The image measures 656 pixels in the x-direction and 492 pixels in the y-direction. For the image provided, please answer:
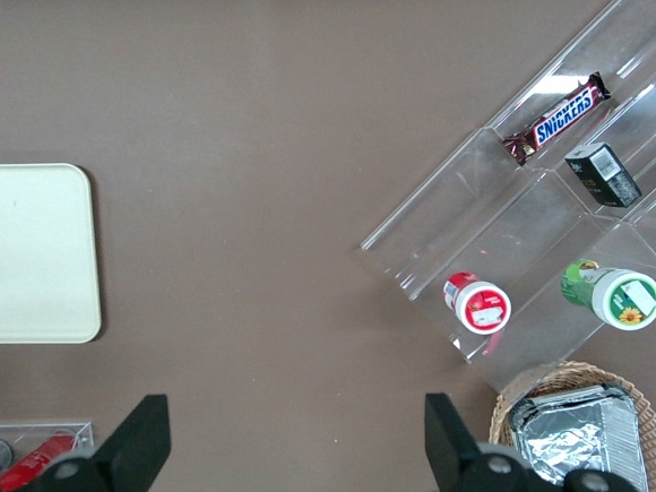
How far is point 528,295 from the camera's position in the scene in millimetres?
609

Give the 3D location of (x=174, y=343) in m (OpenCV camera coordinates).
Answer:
(-0.221, 0.140, 0.648)

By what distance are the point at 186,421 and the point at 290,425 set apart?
0.153 m

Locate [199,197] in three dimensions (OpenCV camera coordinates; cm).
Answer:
(-17.7, -6.7, 61.7)

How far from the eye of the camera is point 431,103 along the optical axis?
58.9cm

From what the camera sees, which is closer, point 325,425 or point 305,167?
point 305,167

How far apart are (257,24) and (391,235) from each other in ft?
1.076

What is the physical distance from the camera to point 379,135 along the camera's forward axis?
1.960 ft

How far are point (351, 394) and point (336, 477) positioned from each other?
5.25 inches

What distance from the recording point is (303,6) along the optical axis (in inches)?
22.73

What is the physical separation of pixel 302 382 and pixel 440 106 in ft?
1.403

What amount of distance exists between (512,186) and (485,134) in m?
0.078

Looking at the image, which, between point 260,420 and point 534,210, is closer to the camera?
point 534,210

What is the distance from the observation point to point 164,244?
62.9 centimetres

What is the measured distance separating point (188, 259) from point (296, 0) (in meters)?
0.373

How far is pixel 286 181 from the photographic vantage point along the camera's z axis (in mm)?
611

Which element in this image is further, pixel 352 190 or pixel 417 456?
pixel 417 456

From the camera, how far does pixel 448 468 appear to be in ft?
0.377

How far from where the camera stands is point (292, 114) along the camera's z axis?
1.958 feet

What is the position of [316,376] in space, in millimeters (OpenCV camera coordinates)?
(-17, 187, 646)

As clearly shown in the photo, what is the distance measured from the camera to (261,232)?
62.1 cm
